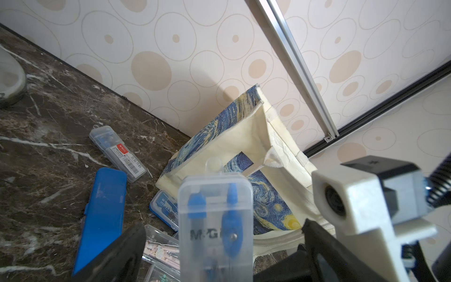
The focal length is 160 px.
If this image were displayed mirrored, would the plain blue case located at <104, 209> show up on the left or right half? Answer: right
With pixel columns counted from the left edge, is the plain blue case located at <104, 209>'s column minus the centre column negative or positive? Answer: negative
